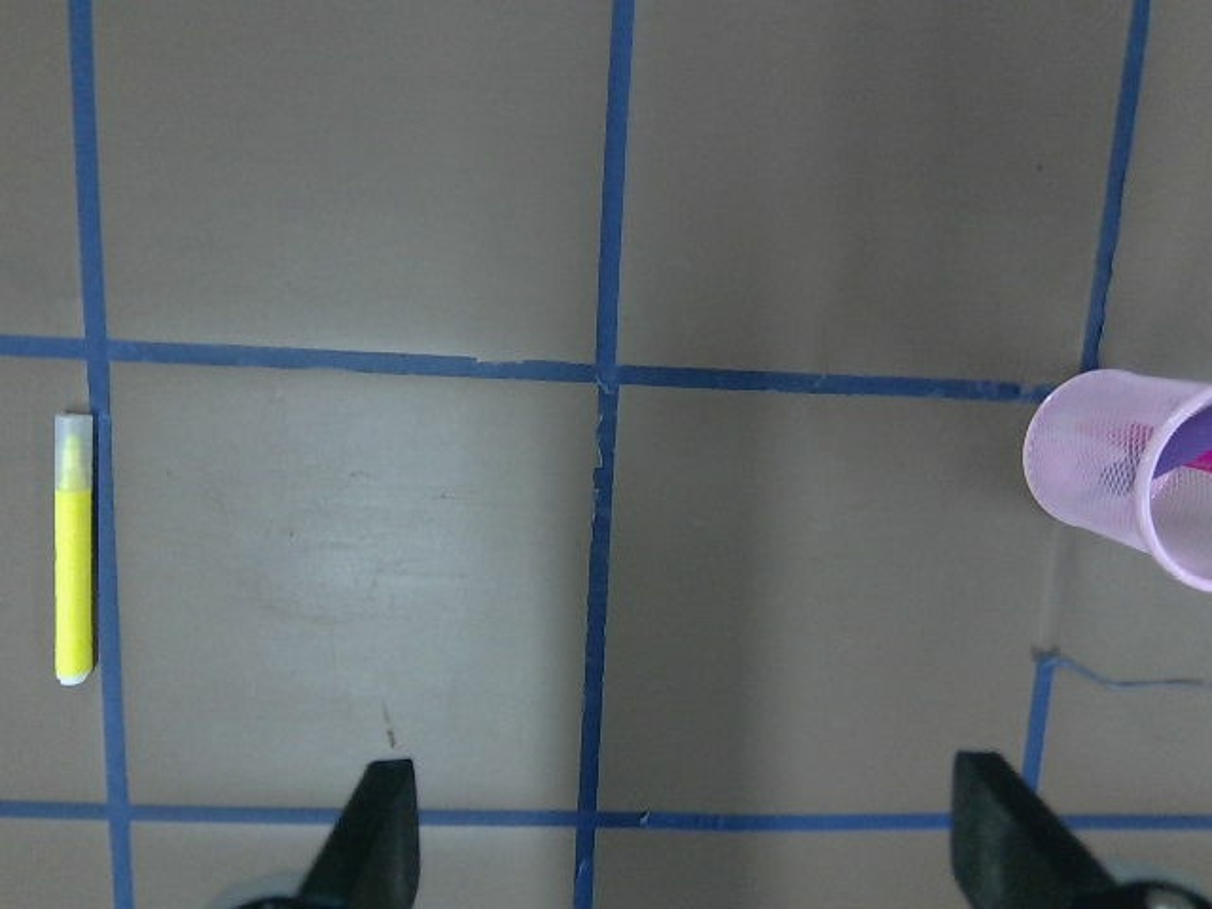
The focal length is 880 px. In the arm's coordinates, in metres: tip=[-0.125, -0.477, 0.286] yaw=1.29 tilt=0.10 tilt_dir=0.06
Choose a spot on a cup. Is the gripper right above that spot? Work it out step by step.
Cup: at (1116, 466)
Where the gripper would land: (616, 456)
Offset right in the picture: about 0.218 m
Offset up in the picture: about 0.006 m
Picture right, in the arm's axes = (cos(yaw), sin(yaw)) = (cos(1.29), sin(1.29)) = (0.277, 0.961)
Picture up, in the arm's axes = (-sin(yaw), cos(yaw)) = (-0.961, 0.277)
Move = offset right * picture right + offset up * picture up = 0.218 * (0.277, 0.961) + 0.006 * (-0.961, 0.277) = (0.055, 0.211) m
Goal = tip + move = (-0.125, -0.477) + (0.055, 0.211) = (-0.070, -0.266) m
Distance to move = sqrt(0.055^2 + 0.211^2) = 0.218 m
Lined up (within 0.02 m)? 0.218 >= 0.02, so no
